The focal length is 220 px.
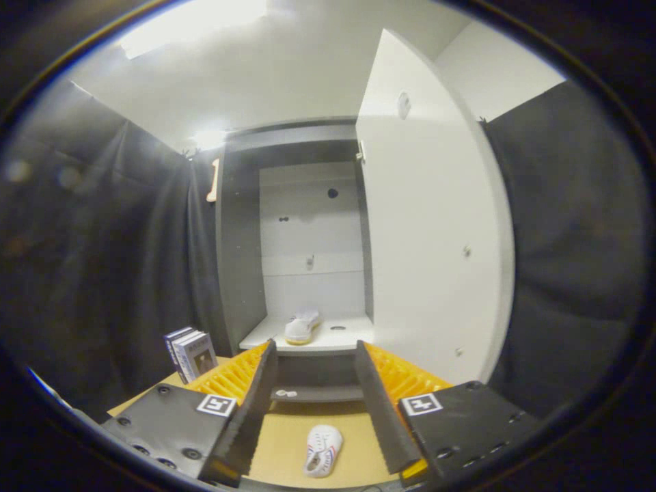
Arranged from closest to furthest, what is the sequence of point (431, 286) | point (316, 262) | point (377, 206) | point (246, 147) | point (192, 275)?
point (431, 286), point (377, 206), point (246, 147), point (316, 262), point (192, 275)

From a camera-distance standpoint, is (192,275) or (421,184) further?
(192,275)

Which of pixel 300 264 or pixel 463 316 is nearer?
pixel 463 316

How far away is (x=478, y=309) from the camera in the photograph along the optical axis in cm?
12.6

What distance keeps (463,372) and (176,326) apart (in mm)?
1120

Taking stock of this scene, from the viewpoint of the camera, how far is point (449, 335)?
16.3 cm

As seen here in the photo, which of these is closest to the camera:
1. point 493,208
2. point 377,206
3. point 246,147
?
point 493,208

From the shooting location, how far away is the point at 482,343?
0.114 metres

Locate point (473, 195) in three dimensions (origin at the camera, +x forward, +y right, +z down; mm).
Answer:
(127, 100, -41)

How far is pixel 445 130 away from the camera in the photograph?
138 mm

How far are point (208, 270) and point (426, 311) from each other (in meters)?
1.038

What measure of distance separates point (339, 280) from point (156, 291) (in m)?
0.793

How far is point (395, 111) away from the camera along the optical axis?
0.224 m

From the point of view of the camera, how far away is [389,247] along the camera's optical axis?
359 mm

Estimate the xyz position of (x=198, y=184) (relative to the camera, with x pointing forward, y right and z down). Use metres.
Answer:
(1.034, -0.701, -0.395)

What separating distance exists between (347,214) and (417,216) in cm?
53.4

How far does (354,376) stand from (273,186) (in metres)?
0.784

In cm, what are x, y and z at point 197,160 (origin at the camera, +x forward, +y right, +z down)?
(106.0, -75.9, -58.7)

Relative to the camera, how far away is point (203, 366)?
0.596 metres

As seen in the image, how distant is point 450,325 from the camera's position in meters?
0.164

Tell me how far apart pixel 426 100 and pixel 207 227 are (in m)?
1.103

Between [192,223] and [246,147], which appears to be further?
[192,223]

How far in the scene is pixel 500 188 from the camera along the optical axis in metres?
0.106
